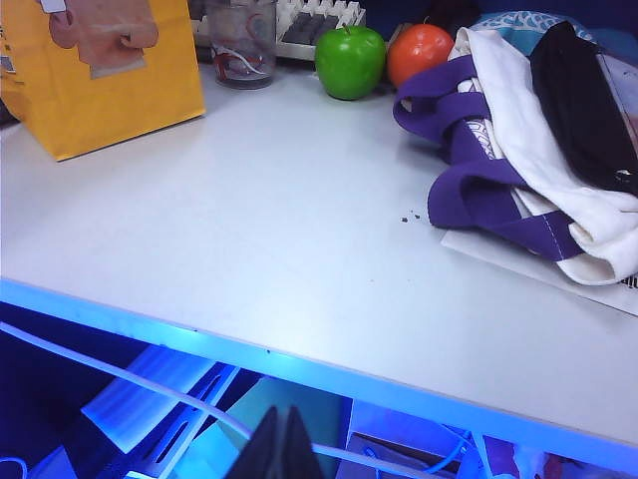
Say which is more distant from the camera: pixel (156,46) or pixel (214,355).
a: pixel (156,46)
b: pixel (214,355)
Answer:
a: pixel (156,46)
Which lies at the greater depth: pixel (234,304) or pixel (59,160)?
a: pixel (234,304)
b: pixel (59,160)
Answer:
b: pixel (59,160)
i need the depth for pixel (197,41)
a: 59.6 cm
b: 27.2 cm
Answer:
a: 59.6 cm
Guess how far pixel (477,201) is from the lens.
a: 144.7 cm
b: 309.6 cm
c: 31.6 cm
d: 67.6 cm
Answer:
c: 31.6 cm
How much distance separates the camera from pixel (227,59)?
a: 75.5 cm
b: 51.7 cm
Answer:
b: 51.7 cm
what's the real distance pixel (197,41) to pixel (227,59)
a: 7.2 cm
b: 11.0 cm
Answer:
b: 11.0 cm
